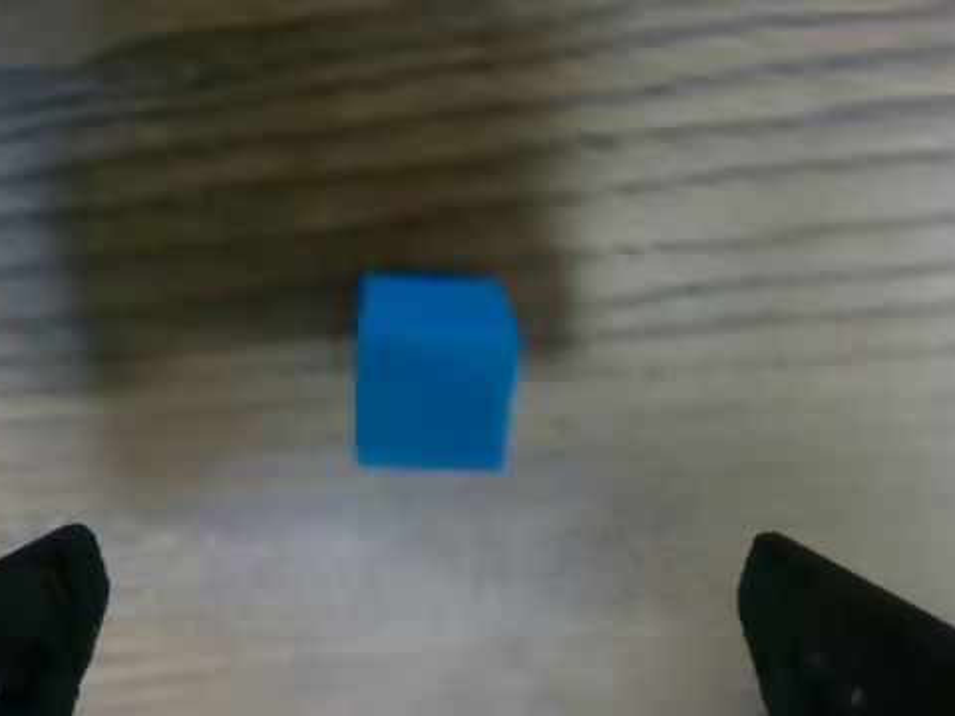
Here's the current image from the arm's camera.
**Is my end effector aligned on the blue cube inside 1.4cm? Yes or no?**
No

